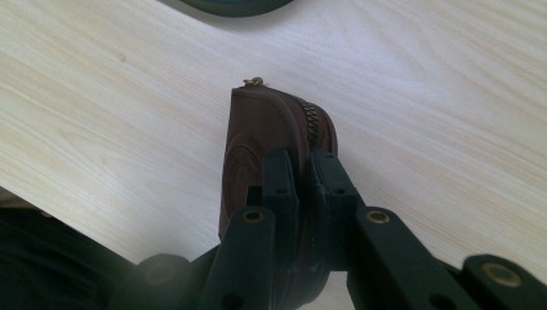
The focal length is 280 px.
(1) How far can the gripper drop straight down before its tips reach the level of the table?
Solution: Approximately 9.7 cm
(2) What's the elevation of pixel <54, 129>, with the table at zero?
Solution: Approximately 0.0 cm
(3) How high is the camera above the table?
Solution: Approximately 20.7 cm
